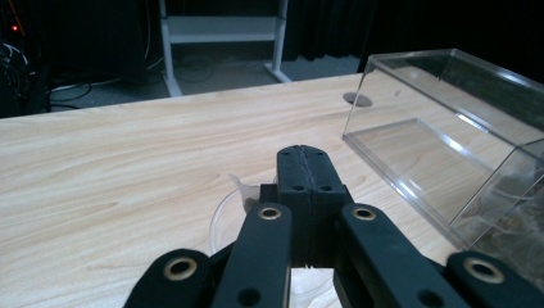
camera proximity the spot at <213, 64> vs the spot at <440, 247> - the spot at <440, 247>
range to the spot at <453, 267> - 6 cm
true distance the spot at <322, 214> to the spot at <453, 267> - 3 cm
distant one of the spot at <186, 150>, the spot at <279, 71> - the spot at <279, 71>
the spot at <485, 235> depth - 24 cm
